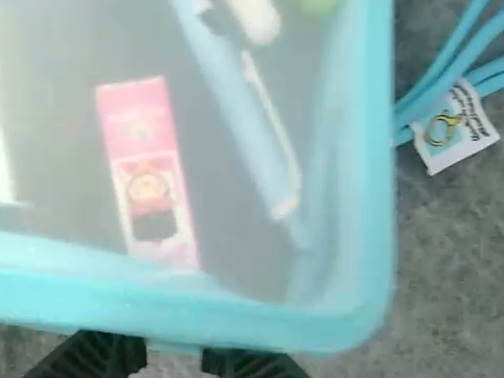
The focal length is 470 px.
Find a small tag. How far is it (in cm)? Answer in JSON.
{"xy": [455, 131], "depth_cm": 19.5}
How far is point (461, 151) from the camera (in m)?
0.197
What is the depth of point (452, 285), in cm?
21.1
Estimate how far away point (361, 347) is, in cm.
21.7
